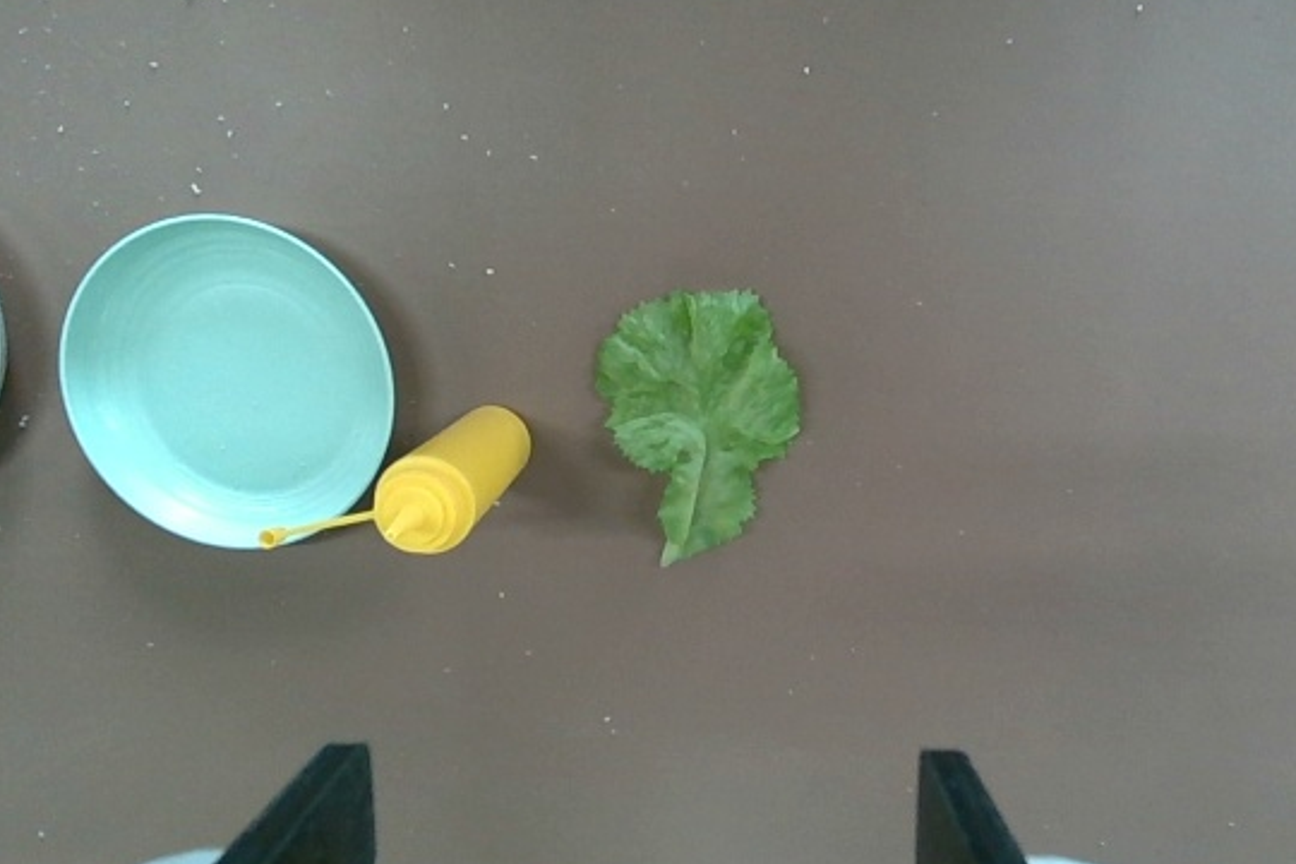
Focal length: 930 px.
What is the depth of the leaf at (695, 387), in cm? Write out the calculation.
True span ~ 14.1 cm
Edge pixels: (660, 302), (750, 519)
Span in pixels = sqrt((750 - 660)**2 + (519 - 302)**2) = 235 px
Distance = focal length * true span / span in pixels = 930 * 14.1 / 235 = 55.8 cm
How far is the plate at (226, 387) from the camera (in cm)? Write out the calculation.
True span ~ 18.7 cm
Edge pixels: (163, 222), (283, 523)
Span in pixels = sqrt((283 - 163)**2 + (523 - 222)**2) = 324 px
Distance = focal length * true span / span in pixels = 930 * 18.7 / 324 = 53.7 cm
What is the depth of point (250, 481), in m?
0.571
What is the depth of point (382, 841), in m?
0.627
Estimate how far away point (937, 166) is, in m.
0.527
